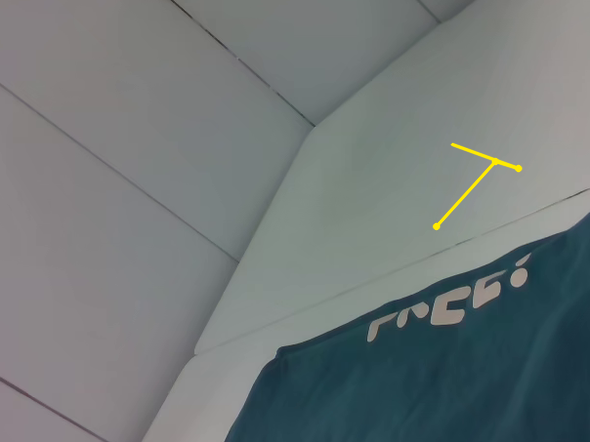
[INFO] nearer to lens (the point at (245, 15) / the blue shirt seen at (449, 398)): the blue shirt seen at (449, 398)
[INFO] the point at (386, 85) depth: 1.059m
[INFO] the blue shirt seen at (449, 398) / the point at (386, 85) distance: 0.751m
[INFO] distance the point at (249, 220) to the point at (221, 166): 0.119m
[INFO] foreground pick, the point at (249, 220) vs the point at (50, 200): the point at (50, 200)
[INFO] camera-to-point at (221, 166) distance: 1.165m
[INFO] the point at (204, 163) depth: 1.146m
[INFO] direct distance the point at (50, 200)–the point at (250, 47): 0.496m
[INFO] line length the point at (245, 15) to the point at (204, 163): 0.293m
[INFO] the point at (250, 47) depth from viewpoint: 1.195m
